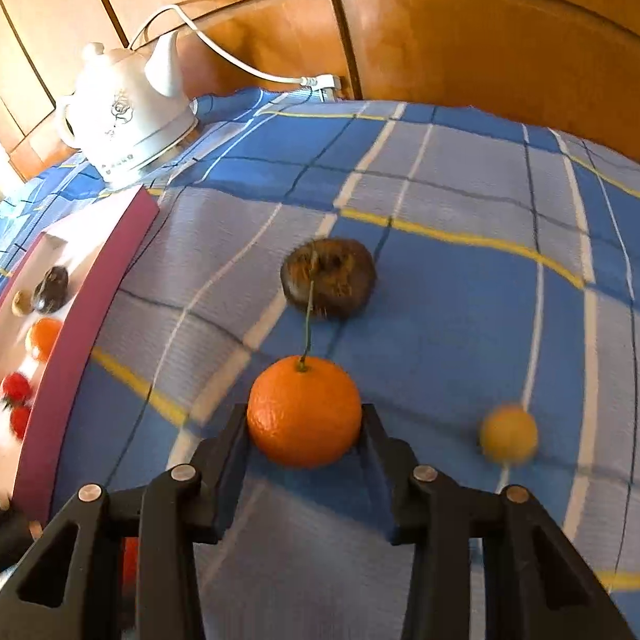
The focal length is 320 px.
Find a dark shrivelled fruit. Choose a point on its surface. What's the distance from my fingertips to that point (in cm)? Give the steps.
Where the fingertips would meet: pixel (306, 414), depth ~ 12.9 cm
Dark shrivelled fruit: pixel (328, 278), depth ~ 14.6 cm
Forward = object depth - fingertip depth = 14.6 - 12.9 = 1.7 cm
Right of the fingertips ~ 1.0 cm
Down from the fingertips ~ -5.8 cm
Distance = sqrt(forward**2 + right**2 + down**2) = sqrt(1.7**2 + 1.0**2 + (-5.8)**2) = 6.1 cm
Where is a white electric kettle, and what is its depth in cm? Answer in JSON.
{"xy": [127, 114], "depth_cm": 25.4}
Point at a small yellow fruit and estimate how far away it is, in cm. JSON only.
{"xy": [508, 435], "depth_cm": 9.7}
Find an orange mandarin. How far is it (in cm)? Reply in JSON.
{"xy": [304, 411], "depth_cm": 9.6}
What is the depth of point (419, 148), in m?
0.224
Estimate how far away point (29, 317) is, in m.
0.233
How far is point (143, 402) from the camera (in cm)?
15.2
